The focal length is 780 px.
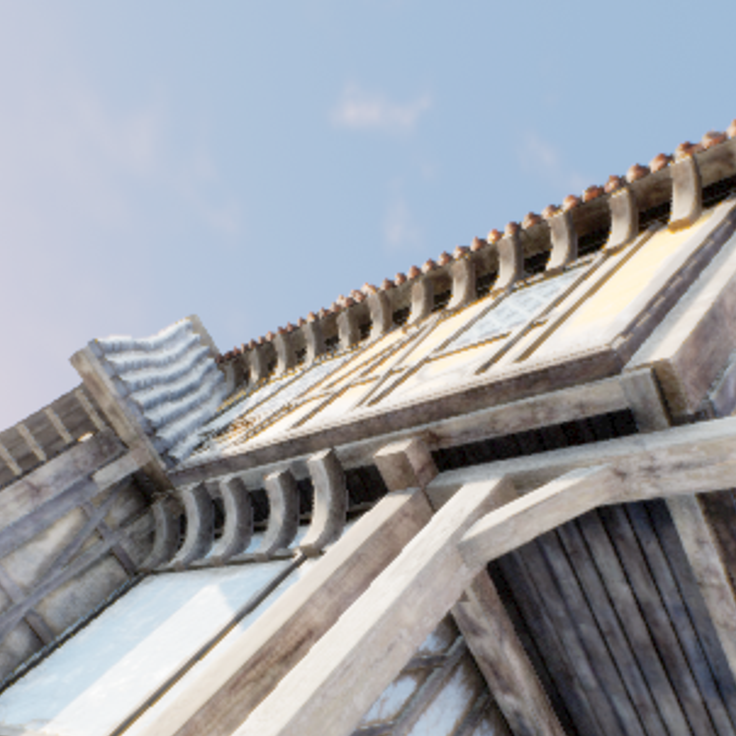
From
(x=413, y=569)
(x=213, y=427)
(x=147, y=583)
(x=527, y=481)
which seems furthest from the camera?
(x=213, y=427)

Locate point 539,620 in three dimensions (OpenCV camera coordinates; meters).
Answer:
(1.08, 1.59, 4.74)

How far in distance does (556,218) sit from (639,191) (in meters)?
0.64

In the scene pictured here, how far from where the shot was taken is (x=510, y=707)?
16.0 ft

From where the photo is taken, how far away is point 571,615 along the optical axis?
4.57 metres

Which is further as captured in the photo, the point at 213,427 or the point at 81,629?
the point at 213,427

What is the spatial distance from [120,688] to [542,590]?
258cm

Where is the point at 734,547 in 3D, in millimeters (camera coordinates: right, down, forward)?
(1825, 904, 3846)

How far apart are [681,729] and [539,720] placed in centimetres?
86

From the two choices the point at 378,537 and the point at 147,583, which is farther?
the point at 147,583

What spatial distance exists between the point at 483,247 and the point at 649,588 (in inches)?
154

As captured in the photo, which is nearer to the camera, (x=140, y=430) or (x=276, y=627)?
(x=276, y=627)

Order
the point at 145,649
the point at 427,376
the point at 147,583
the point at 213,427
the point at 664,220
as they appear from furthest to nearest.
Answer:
1. the point at 213,427
2. the point at 664,220
3. the point at 147,583
4. the point at 427,376
5. the point at 145,649

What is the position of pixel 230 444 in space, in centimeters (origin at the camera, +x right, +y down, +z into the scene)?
(-111, 64, 624)

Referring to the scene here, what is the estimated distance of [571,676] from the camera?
4.78 m

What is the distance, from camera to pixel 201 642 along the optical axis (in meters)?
4.34

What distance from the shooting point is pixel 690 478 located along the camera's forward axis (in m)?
3.57

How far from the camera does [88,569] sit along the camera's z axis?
610cm

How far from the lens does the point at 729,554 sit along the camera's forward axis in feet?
12.7

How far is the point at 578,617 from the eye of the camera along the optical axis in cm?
455

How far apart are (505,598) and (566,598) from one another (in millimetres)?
428

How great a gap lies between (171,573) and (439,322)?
3.17 m

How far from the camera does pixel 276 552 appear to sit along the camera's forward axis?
513 cm
